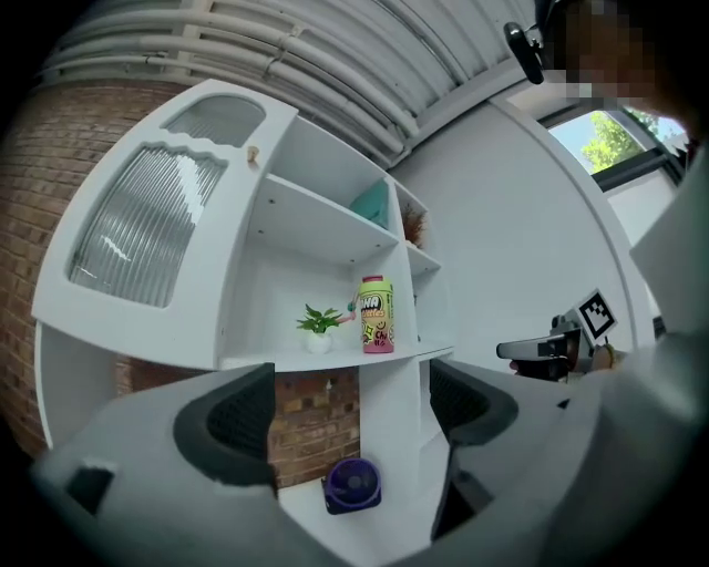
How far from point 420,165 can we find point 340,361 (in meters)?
1.464

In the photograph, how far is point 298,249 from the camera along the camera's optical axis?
0.511 meters

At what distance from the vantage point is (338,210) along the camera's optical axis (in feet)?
1.190

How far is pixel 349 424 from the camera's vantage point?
0.537 m

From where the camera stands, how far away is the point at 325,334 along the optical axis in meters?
0.359

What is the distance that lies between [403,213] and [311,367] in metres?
0.682

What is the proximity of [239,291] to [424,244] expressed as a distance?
749 mm

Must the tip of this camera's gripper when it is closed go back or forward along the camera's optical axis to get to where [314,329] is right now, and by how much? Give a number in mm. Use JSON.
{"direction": "forward", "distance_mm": 242}

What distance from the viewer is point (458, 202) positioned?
849 millimetres

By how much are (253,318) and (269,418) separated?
0.370 meters

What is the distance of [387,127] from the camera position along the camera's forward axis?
112.6cm

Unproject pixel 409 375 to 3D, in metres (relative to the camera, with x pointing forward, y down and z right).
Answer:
(0.385, 0.242, 0.139)

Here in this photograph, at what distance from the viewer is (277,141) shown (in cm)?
27.3

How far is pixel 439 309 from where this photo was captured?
62.9 centimetres

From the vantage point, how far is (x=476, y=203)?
758 millimetres

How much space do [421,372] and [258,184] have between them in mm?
803

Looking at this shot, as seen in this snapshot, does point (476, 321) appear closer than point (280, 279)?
No

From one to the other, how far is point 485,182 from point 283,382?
133.5 cm

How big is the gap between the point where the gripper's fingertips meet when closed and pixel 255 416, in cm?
8.0

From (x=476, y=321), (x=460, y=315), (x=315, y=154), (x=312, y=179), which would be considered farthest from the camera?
(x=460, y=315)

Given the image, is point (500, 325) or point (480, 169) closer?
point (500, 325)

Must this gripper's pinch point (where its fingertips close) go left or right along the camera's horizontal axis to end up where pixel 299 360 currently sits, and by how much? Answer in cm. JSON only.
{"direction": "left", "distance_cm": 9.5}

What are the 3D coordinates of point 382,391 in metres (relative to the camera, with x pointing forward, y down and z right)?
(0.437, 0.323, 0.081)

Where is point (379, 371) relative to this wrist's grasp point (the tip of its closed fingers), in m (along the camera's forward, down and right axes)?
(0.355, 0.217, 0.065)

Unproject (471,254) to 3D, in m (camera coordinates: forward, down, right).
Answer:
(0.753, -0.143, 0.596)

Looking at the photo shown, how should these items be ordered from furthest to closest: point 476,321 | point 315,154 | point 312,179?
point 476,321, point 312,179, point 315,154

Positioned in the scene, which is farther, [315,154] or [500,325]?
[500,325]
